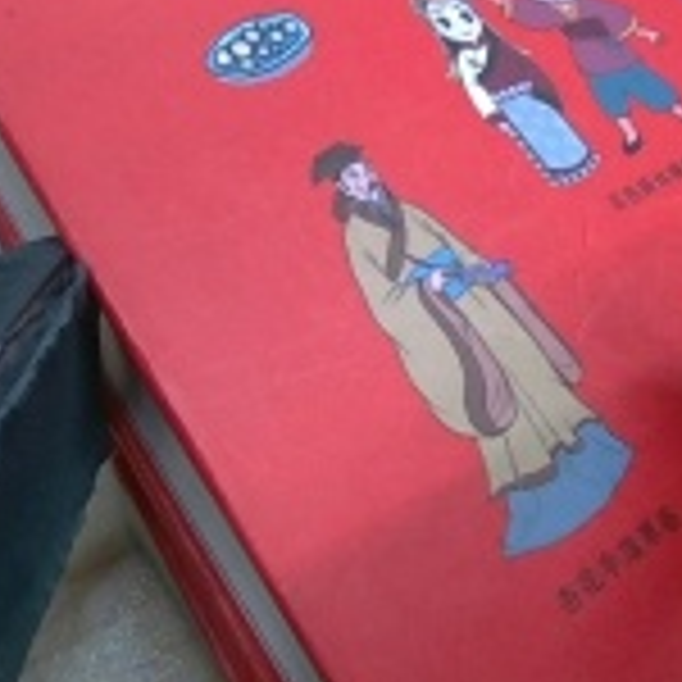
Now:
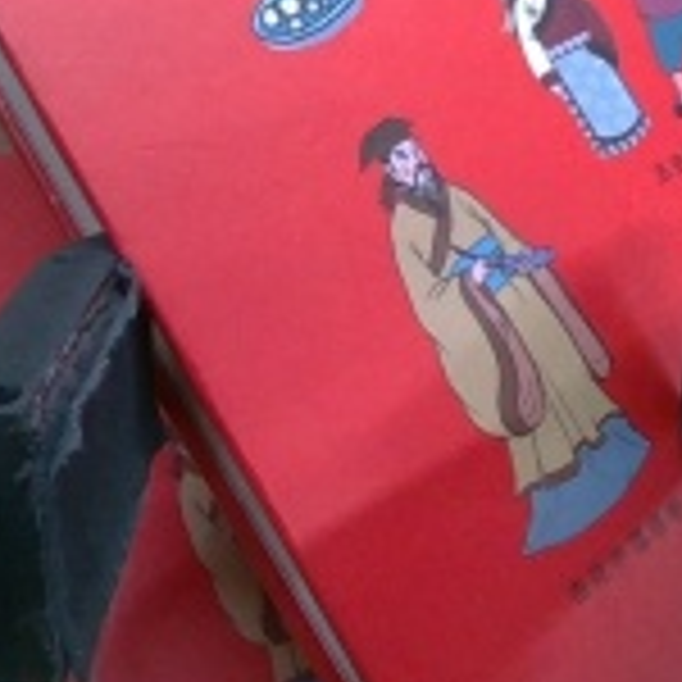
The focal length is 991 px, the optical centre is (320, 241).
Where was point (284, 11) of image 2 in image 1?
moved
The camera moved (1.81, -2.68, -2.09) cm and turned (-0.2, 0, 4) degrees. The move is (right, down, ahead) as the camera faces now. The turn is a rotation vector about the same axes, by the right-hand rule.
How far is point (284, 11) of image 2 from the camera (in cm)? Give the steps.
Match in image 1: it moved, so can't triangulate
Depth ≈ 9.3 cm
